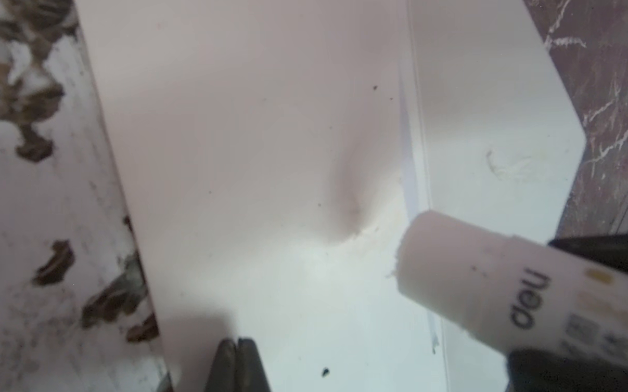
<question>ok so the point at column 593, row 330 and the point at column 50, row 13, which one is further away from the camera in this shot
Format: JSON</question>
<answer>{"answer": "point at column 593, row 330"}</answer>
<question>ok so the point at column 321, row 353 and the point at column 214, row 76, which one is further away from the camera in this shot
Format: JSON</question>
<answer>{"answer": "point at column 321, row 353"}</answer>
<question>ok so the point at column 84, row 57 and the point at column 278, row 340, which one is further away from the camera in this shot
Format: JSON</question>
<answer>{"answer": "point at column 278, row 340"}</answer>
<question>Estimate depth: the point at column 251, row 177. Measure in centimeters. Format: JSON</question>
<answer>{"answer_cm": 9.6}</answer>
